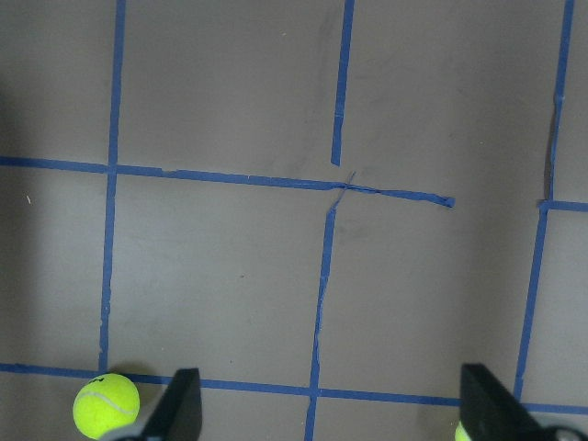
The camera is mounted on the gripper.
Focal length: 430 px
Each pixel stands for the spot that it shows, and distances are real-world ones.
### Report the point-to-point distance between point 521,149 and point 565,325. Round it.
About 8 inches.

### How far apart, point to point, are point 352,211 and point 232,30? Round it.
Roughly 9 inches.

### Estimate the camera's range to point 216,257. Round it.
It's roughly 19 inches from the lens.

